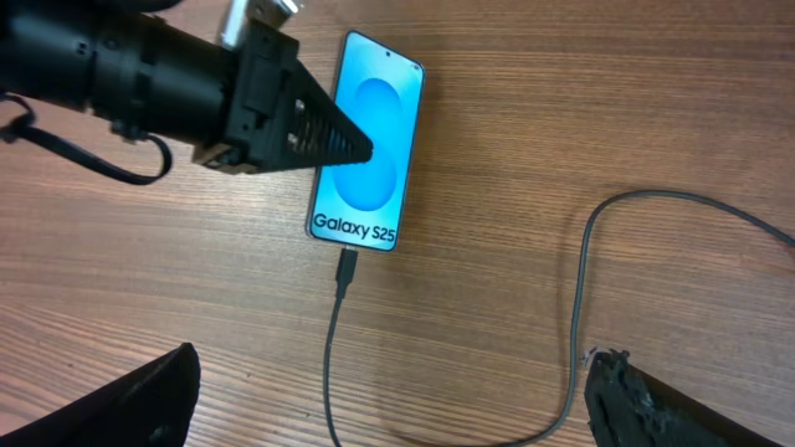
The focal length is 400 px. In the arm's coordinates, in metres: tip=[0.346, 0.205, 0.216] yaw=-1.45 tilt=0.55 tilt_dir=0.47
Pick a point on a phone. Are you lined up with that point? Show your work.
Phone: pixel (360, 190)
Going straight down, the gripper lands at: (454, 290)
Gap right in the image: about -0.061 m
Gap up in the image: about 0.073 m
Image right, in the arm's axes = (cos(yaw), sin(yaw)) = (cos(-1.45), sin(-1.45)) = (0.121, -0.993)
Image up, in the arm's axes = (-sin(yaw), cos(yaw)) = (0.993, 0.121)
Move = gap right * image right + gap up * image up = -0.061 * (0.121, -0.993) + 0.073 * (0.993, 0.121) = (0.065, 0.069) m
Goal = tip + move = (0.346, 0.205) + (0.065, 0.069) = (0.411, 0.274) m
Length of the move = sqrt(0.065^2 + 0.069^2) = 0.095 m
Lined up (within 0.02 m)? 0.095 >= 0.02, so no
